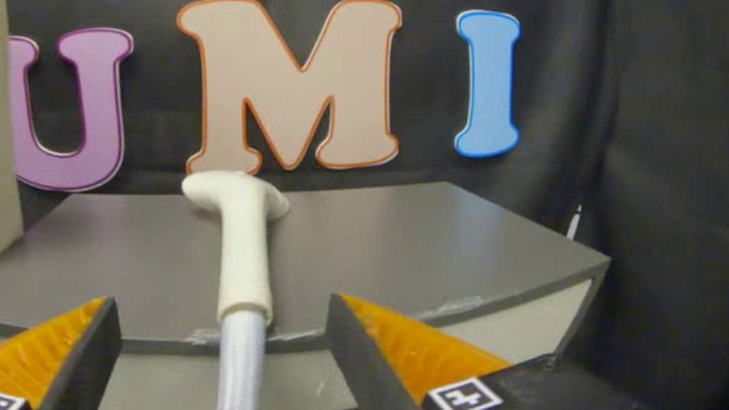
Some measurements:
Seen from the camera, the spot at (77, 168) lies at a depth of 52.4 cm.
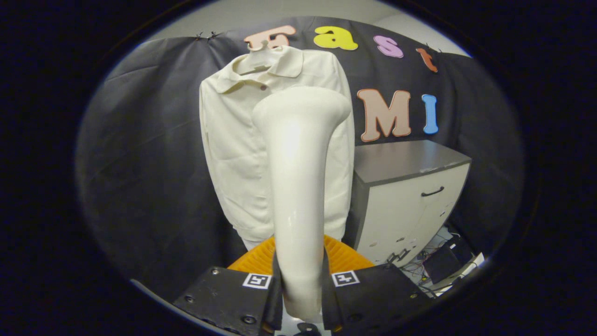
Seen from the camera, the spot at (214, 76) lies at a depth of 28.8 cm.
